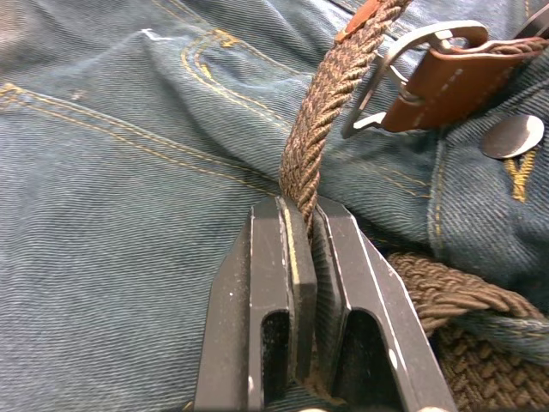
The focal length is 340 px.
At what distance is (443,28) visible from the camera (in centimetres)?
8.8

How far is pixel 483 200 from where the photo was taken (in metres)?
0.092

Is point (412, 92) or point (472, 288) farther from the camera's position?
point (412, 92)

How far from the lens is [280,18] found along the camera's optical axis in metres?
0.178

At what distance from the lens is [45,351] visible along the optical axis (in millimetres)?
104

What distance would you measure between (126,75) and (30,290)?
0.360 feet

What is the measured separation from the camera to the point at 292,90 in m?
0.145

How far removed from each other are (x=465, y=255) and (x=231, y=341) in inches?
2.68

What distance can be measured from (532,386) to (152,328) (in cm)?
10.0

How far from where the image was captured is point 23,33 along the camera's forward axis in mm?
180

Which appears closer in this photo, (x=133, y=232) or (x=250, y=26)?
(x=133, y=232)

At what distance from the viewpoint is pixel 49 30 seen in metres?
0.184

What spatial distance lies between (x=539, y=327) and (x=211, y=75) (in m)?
0.150

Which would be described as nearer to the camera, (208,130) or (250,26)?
(208,130)

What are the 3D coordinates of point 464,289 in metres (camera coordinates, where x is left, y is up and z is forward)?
(-0.043, -0.019, 0.075)

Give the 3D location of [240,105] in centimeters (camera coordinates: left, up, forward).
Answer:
(1.3, 4.0, 14.0)

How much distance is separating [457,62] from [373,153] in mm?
39

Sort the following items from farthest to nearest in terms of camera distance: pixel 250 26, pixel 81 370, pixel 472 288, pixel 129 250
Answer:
pixel 250 26 → pixel 129 250 → pixel 81 370 → pixel 472 288

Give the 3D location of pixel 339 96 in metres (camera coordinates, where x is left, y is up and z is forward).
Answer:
(-0.015, 0.025, 0.078)

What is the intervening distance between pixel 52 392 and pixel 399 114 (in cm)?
13.4

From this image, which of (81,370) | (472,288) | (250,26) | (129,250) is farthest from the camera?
(250,26)

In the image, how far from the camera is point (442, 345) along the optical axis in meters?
0.083

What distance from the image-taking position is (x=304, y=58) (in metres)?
0.165
